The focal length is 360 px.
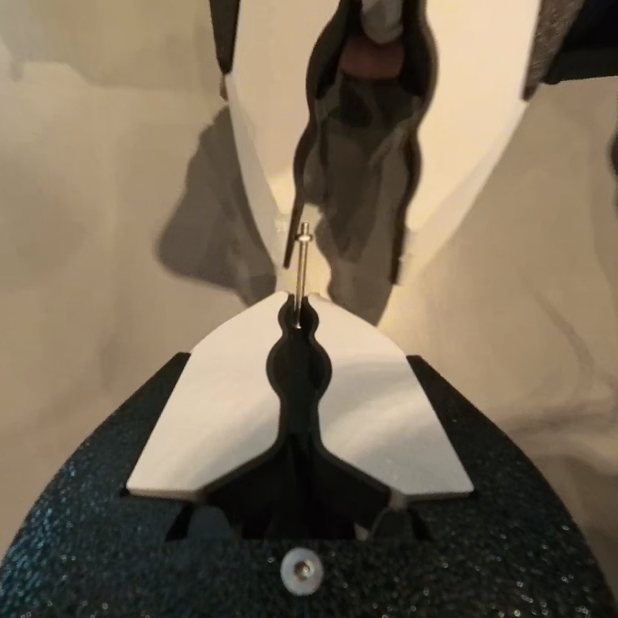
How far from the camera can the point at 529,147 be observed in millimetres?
187

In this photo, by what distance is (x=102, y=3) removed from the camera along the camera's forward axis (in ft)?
0.610

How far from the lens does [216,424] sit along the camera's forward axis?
74 mm

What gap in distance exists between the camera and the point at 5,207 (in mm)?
147

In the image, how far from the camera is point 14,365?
0.423 ft

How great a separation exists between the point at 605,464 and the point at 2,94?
302mm

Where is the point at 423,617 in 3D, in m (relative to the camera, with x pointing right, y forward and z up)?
(0.014, 0.044, -0.039)

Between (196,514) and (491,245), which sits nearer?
(196,514)

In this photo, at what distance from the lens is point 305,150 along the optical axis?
0.109m

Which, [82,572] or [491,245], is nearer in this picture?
[82,572]

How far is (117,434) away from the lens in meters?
0.071

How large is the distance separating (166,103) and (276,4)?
9.8 centimetres

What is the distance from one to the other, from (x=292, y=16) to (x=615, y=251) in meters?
0.174

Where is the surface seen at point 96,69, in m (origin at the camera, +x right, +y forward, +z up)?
(-0.103, 0.173, 0.114)

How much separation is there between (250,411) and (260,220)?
0.061 metres

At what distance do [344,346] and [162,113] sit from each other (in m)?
0.147

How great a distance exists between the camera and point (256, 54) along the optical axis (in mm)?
99

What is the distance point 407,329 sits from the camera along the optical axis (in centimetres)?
15.1

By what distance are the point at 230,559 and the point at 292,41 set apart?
0.381 ft

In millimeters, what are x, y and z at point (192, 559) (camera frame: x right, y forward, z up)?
(-17, 49, -36)
